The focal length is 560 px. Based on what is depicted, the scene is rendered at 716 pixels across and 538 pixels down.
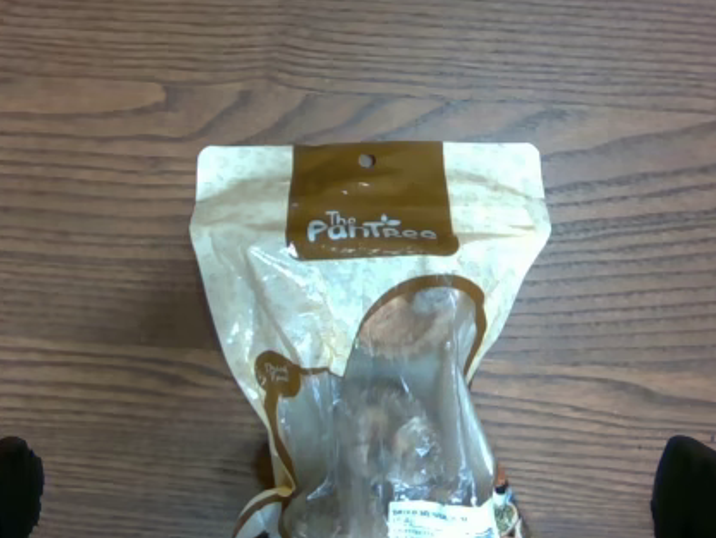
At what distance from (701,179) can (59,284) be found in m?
0.304

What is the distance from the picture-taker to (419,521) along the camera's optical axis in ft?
0.757

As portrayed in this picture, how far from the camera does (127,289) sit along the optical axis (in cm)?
25.5

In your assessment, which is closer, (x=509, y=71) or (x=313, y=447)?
(x=313, y=447)

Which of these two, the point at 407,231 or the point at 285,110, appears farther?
the point at 285,110

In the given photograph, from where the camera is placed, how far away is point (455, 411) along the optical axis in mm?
233

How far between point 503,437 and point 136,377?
173 millimetres

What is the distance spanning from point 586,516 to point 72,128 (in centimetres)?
30.1

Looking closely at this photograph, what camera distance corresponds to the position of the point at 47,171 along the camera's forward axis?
0.833ft

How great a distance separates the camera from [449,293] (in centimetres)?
22.5

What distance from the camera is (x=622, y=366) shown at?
264mm

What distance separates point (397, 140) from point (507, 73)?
2.36 inches

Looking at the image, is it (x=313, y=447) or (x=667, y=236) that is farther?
(x=667, y=236)

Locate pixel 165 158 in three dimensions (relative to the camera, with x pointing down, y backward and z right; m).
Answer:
(-0.051, -0.256, -0.090)

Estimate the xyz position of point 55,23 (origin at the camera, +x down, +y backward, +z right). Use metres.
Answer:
(-0.115, -0.254, -0.142)

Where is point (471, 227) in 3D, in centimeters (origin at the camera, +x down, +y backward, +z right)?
(-1.7, -23.5, 4.7)

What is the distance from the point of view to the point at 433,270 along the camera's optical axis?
22.2 centimetres

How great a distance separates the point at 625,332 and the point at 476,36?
15.4cm

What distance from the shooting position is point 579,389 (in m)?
0.263

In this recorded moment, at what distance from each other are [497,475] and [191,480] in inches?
5.45

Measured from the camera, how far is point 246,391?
247mm
